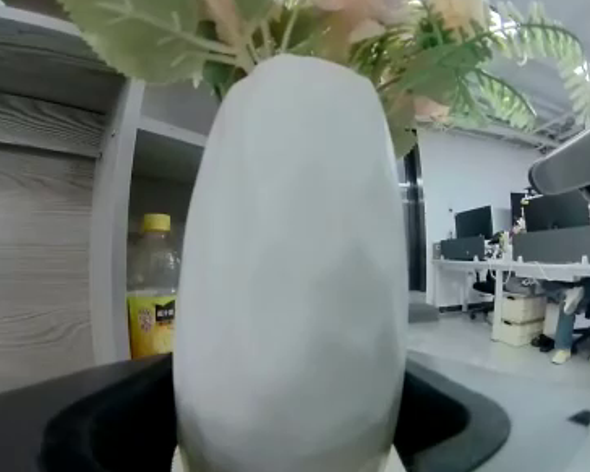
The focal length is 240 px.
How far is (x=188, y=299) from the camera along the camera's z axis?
7.1 cm

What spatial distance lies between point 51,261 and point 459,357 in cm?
250.9

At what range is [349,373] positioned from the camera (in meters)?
0.063

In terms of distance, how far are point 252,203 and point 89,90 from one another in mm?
260

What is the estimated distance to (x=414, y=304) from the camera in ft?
10.114

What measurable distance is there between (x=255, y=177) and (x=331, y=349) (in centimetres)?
5.1

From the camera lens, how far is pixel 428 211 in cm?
341.0

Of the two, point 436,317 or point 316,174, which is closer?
point 316,174

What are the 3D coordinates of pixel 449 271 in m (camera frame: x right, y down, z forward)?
(2.284, 0.523, 3.295)

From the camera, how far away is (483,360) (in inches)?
64.16

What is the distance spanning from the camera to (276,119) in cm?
6.9

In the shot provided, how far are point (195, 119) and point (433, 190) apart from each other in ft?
12.645

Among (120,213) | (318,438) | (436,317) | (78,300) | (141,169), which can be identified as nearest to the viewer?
(318,438)

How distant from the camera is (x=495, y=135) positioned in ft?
11.150

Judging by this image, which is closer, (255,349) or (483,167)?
(255,349)

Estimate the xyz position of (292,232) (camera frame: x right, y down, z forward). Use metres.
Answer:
(-0.001, -0.001, 0.064)

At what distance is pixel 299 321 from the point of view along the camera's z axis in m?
0.061

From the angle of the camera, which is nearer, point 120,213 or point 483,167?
point 120,213

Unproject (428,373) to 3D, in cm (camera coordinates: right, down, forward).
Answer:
(4.9, 4.9, 7.6)

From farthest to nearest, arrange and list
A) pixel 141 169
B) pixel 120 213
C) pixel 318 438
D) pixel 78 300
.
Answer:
pixel 141 169, pixel 78 300, pixel 120 213, pixel 318 438

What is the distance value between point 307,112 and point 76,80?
250mm

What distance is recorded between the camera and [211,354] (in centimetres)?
6.4

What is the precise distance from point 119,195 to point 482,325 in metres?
3.641
